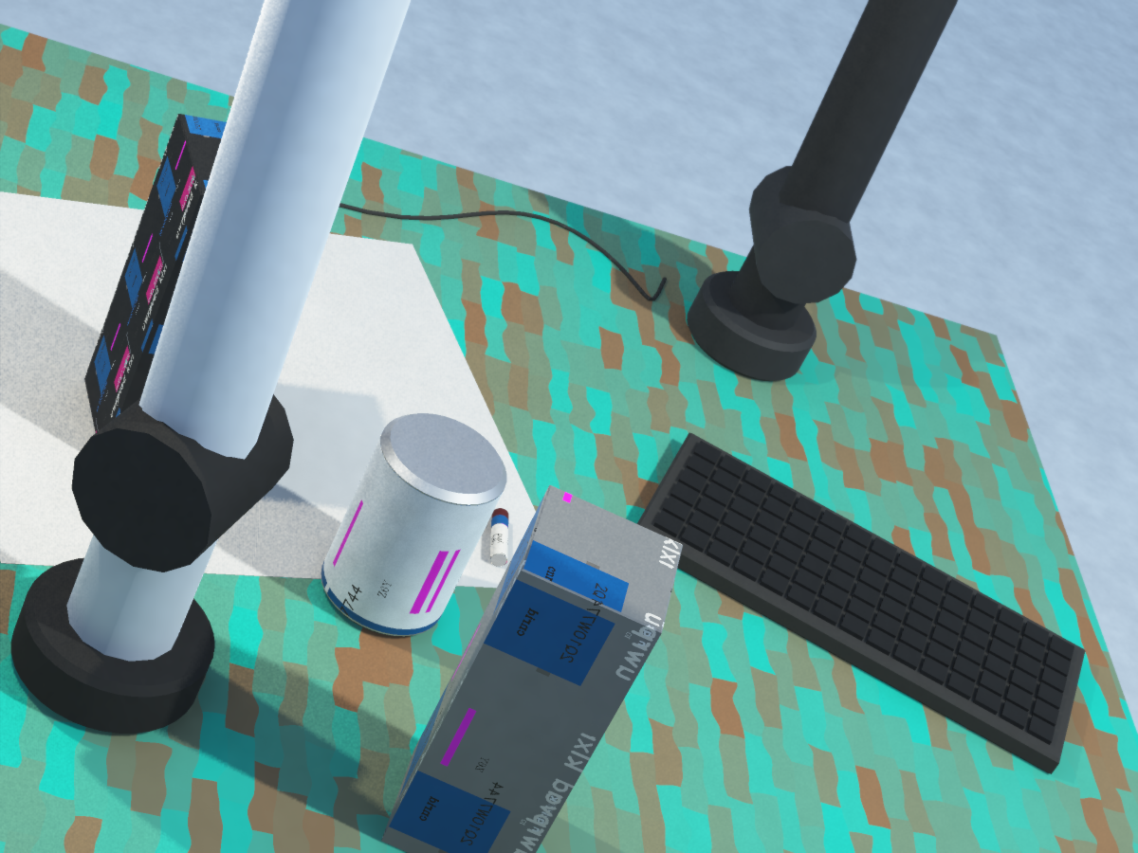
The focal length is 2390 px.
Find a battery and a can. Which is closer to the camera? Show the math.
Battery: pixel (499, 537), depth ~ 144.0 cm
Can: pixel (412, 524), depth ~ 129.6 cm
Comparison: 129.6 < 144.0
Closer: can
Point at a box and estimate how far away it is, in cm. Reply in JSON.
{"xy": [537, 682], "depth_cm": 115.0}
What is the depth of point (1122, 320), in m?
4.131
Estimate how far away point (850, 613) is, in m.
1.513
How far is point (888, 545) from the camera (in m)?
1.587
